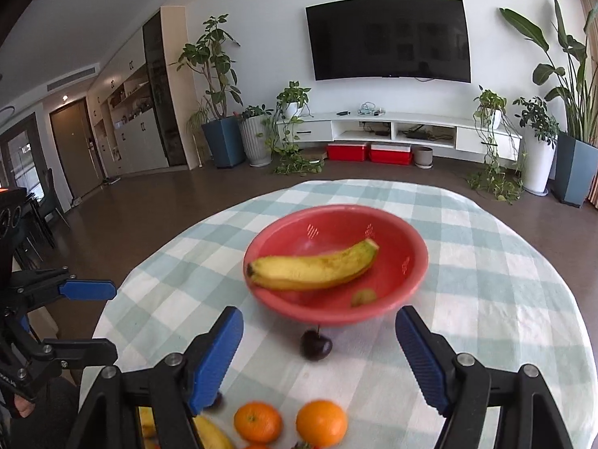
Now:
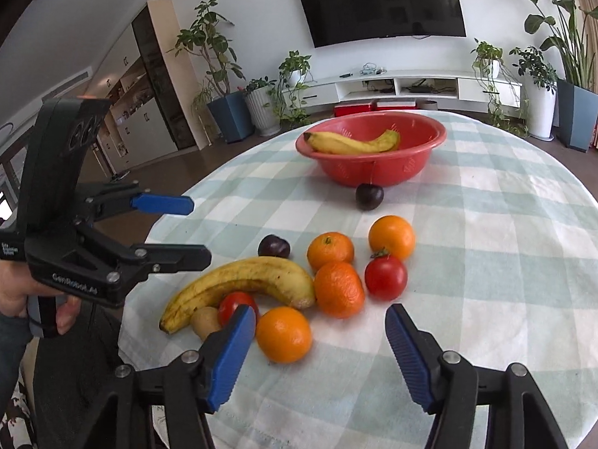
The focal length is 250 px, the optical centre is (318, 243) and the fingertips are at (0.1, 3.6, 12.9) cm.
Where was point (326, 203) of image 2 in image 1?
[271, 335]
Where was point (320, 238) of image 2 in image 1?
[246, 411]
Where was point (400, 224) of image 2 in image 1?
[331, 414]
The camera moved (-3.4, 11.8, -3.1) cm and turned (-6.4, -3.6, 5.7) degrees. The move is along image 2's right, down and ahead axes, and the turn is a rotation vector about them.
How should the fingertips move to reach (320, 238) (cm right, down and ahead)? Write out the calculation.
Match in image 1: (246, 411)
Lens distortion: too large to triangulate
Estimated depth ≈ 20.0 cm
Right of the camera = (x − centre x) × depth / focal length = (320 − 318) × 20.0 / 250 = 0.2 cm
Down from the camera = (y − centre y) × depth / focal length = (238 − 243) × 20.0 / 250 = -0.4 cm
Offset = (right, down, depth) − fingertips = (0.2, -0.4, 20.0) − (0.1, 3.6, 12.9) = (0.1, -4.0, 7.1) cm
Would closing now pinch that exact spot? no
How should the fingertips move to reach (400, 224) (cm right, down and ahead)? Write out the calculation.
Match in image 1: (331, 414)
Lens distortion: too large to triangulate
Estimated depth ≈ 18.5 cm
Right of the camera ≈ 6.3 cm
Down from the camera ≈ -1.5 cm
Offset = (right, down, depth) − fingertips = (6.3, -1.5, 18.5) − (0.1, 3.6, 12.9) = (6.2, -5.1, 5.6) cm
Would closing now pinch that exact spot? no
